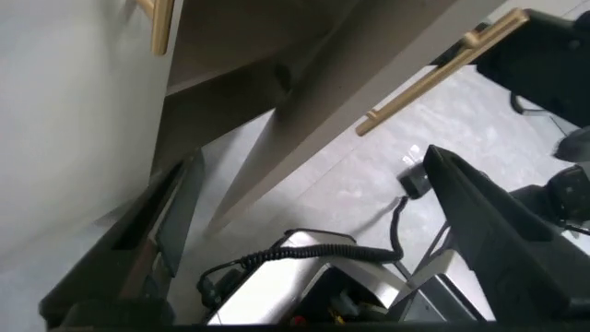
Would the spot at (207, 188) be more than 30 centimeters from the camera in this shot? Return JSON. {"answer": true}
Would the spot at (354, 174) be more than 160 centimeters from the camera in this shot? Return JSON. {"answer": false}
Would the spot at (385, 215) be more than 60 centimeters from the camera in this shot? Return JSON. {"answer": true}
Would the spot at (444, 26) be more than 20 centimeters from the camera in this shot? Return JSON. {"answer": false}
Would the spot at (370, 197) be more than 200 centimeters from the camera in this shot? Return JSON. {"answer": false}
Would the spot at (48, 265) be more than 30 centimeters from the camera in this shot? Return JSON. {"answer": true}
